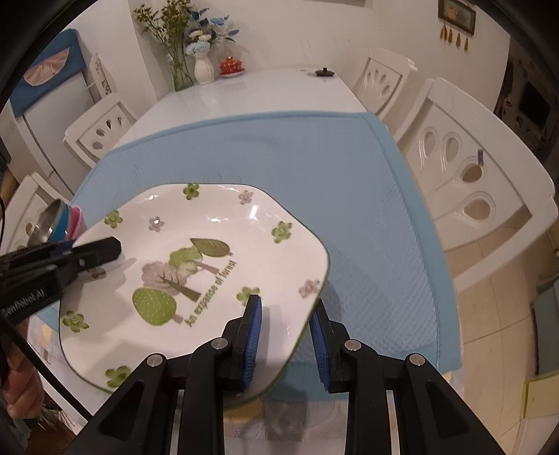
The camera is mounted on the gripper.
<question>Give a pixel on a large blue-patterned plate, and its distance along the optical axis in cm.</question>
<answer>not in the image</answer>
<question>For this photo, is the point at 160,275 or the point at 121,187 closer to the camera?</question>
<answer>point at 160,275</answer>
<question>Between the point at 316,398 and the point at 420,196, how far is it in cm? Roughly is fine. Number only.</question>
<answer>27</answer>
